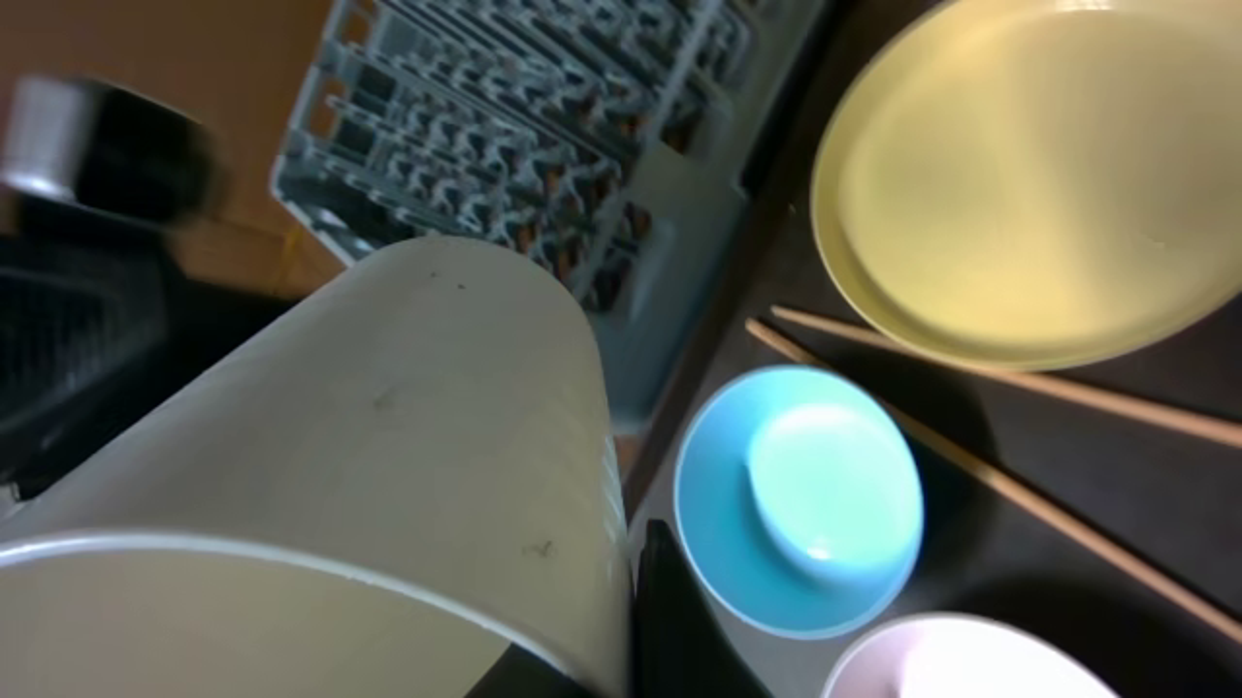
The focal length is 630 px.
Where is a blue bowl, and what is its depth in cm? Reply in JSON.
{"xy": [796, 487], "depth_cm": 32.6}
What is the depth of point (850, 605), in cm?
28.0
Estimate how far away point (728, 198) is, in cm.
36.0
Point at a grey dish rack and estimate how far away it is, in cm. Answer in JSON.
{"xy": [536, 126], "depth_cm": 50.0}
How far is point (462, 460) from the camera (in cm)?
7.3
